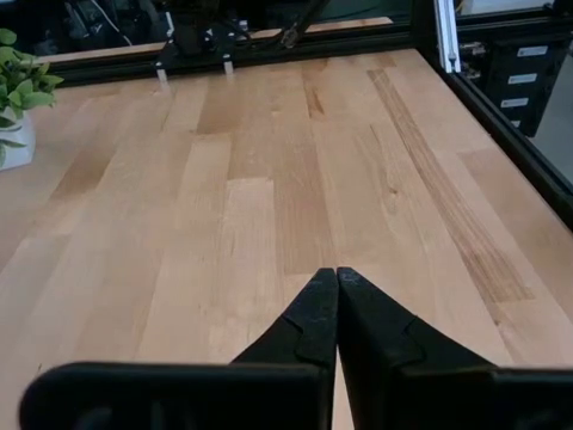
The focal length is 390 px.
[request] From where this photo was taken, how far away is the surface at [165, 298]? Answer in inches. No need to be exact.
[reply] Around 12 inches.
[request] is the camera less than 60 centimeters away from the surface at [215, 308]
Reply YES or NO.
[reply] YES.
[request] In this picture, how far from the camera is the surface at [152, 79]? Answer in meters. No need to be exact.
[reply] Around 0.63 meters.
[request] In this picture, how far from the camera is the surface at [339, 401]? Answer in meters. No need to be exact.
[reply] Around 0.22 meters.
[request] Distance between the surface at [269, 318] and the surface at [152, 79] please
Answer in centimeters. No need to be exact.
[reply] Around 51 centimeters.
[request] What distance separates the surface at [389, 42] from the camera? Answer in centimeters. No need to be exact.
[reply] Around 63 centimeters.
